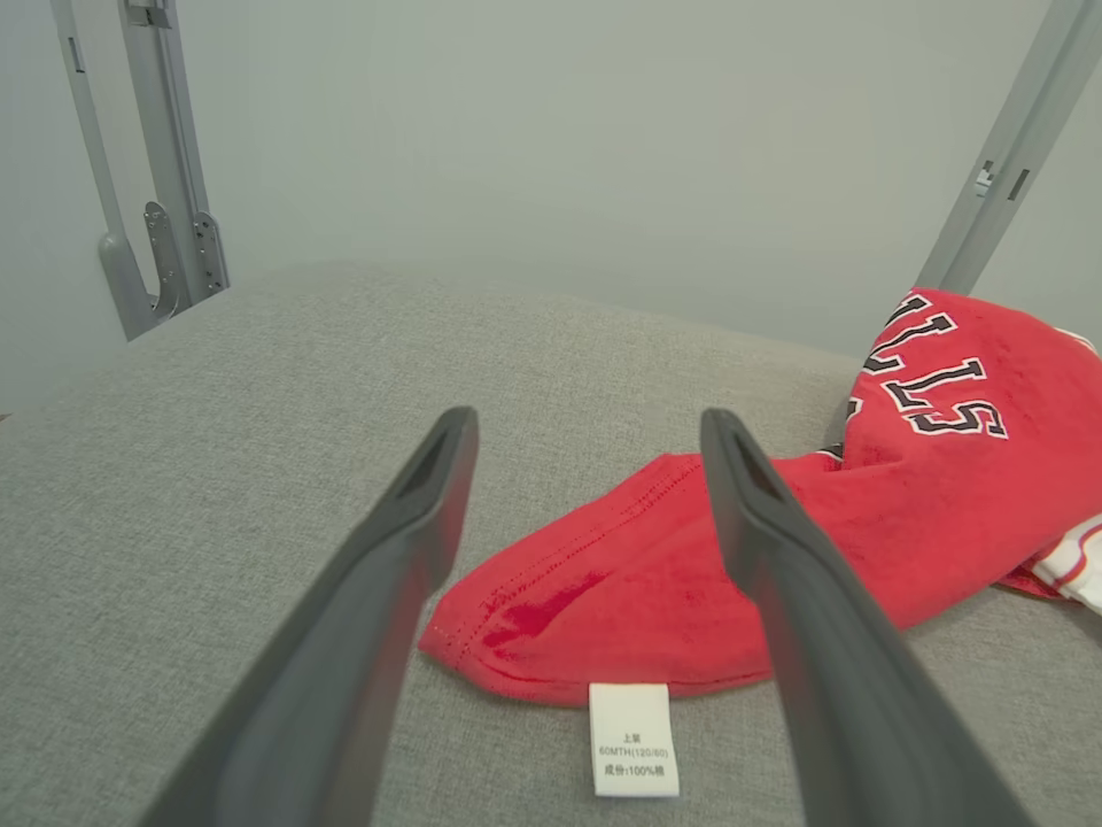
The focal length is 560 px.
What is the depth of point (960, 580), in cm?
21.6
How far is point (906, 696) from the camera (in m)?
0.058
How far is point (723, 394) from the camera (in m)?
0.349
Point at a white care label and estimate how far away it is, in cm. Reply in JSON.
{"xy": [633, 739], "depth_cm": 17.3}
